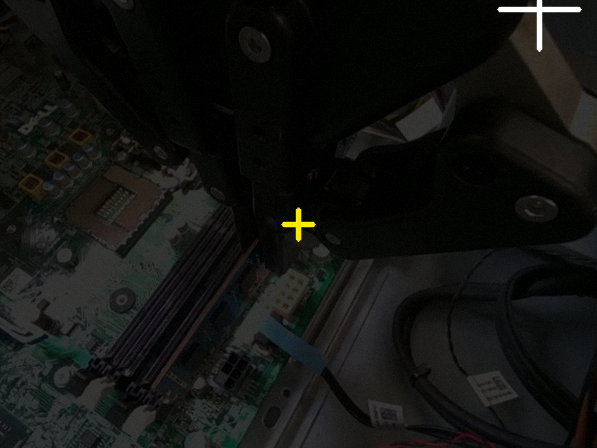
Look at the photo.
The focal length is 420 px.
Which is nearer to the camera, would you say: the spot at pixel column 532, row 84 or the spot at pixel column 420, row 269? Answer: spot at pixel column 532, row 84
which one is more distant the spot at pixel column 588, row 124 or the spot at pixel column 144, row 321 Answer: spot at pixel column 144, row 321
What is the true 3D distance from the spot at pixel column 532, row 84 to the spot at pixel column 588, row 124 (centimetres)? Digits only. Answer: 1.4
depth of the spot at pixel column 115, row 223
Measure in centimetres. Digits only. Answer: 20.8
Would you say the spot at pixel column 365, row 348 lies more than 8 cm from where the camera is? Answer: yes
